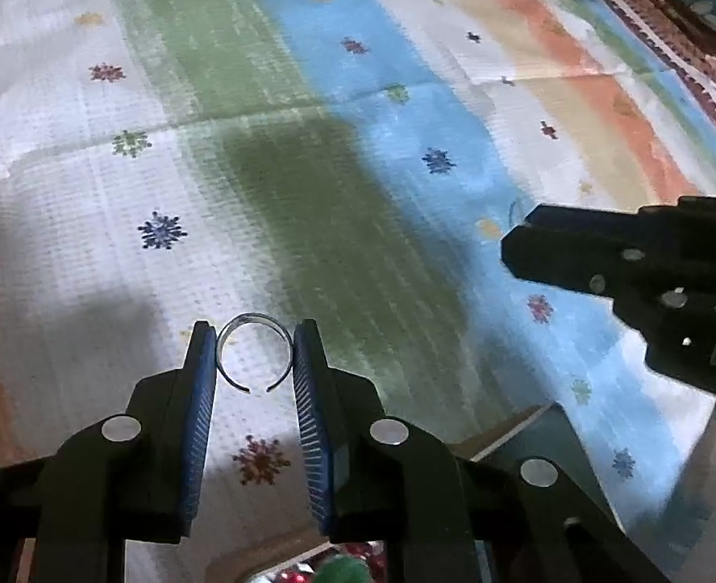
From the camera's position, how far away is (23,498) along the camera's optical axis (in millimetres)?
61

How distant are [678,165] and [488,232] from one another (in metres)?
0.373

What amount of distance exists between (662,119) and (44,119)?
67.7cm

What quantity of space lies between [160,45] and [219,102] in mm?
65

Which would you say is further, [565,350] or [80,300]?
[565,350]

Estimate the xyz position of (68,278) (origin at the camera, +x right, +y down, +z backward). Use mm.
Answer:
(-129, -3, -196)

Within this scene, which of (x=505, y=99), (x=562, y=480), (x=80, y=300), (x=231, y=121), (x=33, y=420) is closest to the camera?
(x=562, y=480)

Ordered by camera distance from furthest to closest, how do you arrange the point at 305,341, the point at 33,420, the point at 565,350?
the point at 565,350 > the point at 33,420 > the point at 305,341

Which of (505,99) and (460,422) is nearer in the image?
(460,422)

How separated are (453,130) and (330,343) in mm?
196

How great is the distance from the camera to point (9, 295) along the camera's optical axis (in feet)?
0.592

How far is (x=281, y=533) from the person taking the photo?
18.9 centimetres

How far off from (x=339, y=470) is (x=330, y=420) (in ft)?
0.038

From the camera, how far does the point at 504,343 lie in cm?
27.8

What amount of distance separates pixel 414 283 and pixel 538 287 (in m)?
0.094

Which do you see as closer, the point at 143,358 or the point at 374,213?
the point at 143,358

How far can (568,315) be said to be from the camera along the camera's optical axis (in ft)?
1.012

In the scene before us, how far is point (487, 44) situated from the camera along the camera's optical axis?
0.429 meters

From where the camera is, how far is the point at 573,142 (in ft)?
1.344

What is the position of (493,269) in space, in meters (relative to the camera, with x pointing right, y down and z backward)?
(0.084, -0.012, -0.299)

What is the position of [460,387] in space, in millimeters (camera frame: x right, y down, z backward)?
(55, 51, -255)

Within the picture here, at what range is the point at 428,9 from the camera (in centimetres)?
41.8

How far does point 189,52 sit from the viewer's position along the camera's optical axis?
284 mm
